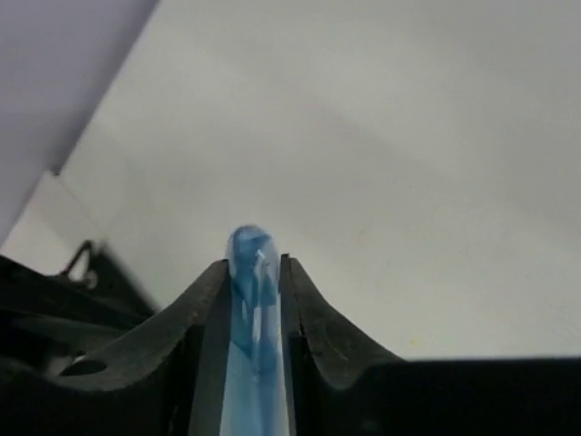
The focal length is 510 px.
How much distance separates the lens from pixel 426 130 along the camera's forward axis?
0.42 m

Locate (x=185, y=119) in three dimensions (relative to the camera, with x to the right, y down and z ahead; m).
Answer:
(-0.121, -0.113, 0.577)

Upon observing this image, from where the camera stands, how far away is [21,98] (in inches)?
25.02

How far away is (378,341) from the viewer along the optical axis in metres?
0.41

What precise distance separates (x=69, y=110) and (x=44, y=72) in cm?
6.8

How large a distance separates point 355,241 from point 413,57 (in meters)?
0.17

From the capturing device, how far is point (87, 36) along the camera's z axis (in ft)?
2.13

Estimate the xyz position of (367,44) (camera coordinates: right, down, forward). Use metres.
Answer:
(0.072, -0.163, 0.473)

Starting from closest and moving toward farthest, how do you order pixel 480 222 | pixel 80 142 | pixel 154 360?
pixel 154 360
pixel 480 222
pixel 80 142

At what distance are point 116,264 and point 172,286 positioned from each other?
3.52 inches

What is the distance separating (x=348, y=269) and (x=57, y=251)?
0.41 metres

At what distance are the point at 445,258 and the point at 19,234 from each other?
0.59 metres

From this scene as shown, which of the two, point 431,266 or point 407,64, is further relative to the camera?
point 407,64

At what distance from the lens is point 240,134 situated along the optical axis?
1.736 feet

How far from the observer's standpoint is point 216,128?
0.55m

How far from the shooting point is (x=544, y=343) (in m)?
0.35

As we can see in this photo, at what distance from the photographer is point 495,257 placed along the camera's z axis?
0.38m

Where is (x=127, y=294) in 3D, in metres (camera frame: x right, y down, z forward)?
(-0.179, 0.084, 0.552)

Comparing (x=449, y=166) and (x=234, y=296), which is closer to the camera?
(x=234, y=296)

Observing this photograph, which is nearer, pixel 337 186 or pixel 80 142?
pixel 337 186

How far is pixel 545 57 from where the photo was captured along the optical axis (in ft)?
1.27

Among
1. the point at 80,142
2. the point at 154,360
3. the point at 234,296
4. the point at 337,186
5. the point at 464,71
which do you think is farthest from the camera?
the point at 80,142

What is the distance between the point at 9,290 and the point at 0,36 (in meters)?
0.53
